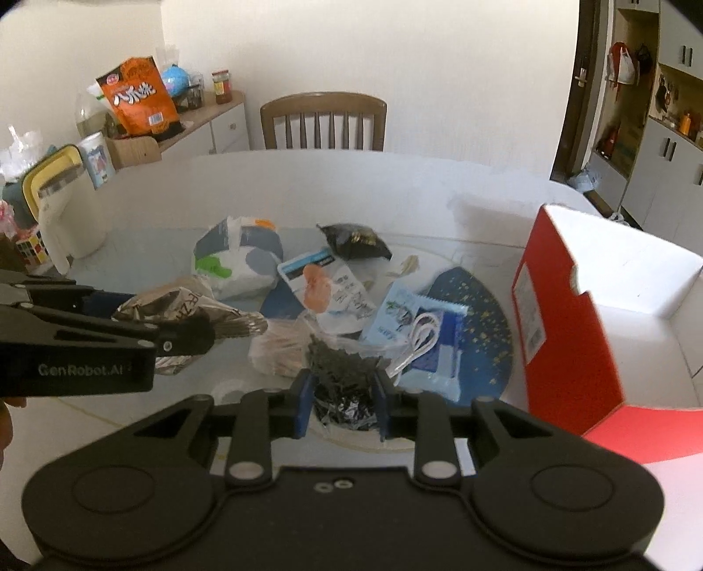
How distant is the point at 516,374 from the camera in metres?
0.246

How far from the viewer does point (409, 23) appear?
0.850 metres

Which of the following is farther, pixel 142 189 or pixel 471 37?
pixel 471 37

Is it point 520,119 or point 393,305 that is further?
point 520,119

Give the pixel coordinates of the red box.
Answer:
[567,333]

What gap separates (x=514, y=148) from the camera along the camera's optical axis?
1132mm

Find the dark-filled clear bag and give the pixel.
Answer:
[343,377]

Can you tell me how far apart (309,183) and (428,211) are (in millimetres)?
181

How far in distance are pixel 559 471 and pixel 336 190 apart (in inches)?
17.72

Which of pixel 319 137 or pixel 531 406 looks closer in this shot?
pixel 531 406

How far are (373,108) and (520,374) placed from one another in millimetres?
1087

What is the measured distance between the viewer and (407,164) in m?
0.558

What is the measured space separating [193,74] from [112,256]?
124.6 centimetres

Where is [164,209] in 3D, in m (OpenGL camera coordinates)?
(-0.272, 0.125, -0.399)

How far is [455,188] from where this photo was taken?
1.637 feet

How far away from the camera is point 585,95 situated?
131.7cm

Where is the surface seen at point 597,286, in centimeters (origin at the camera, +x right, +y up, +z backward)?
(26.1, 1.1, -27.5)

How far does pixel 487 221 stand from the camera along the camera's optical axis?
16.89 inches

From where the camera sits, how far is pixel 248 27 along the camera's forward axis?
909 mm
